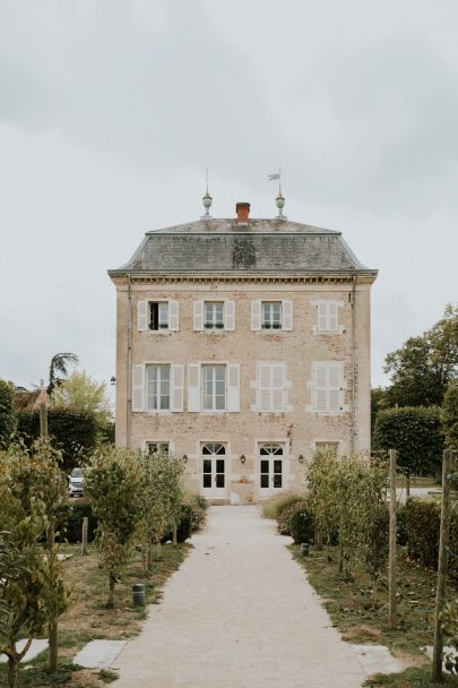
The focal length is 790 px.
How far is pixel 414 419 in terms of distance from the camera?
29.2m

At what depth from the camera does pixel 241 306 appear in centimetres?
3055

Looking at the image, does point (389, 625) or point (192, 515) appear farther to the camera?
point (192, 515)

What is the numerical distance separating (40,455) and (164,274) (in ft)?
78.0

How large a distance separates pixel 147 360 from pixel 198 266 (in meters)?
4.15

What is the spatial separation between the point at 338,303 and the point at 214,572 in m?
18.1

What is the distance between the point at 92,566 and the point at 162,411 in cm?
1623

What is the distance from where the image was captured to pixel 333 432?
98.3 feet

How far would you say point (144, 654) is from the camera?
783cm

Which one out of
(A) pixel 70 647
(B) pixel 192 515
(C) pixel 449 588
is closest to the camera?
(A) pixel 70 647

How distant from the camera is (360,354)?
3022cm

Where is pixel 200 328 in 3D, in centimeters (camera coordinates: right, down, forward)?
(-109, -59, 3048)

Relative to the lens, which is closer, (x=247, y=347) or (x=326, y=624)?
(x=326, y=624)

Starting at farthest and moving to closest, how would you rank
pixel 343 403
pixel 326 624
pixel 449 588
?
pixel 343 403 → pixel 449 588 → pixel 326 624

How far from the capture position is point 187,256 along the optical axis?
102 ft

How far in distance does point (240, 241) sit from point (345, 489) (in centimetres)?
2019

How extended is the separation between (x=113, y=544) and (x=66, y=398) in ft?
150

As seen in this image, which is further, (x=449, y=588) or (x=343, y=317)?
(x=343, y=317)

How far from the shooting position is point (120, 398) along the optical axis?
98.9ft

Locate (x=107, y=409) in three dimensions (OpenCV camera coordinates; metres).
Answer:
(-9.03, 4.85, 59.16)

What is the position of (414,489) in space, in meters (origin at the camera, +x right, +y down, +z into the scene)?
(9.32, 7.30, 39.81)

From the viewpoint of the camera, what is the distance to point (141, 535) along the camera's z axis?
11.6 m

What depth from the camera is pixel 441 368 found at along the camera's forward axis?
47031 millimetres
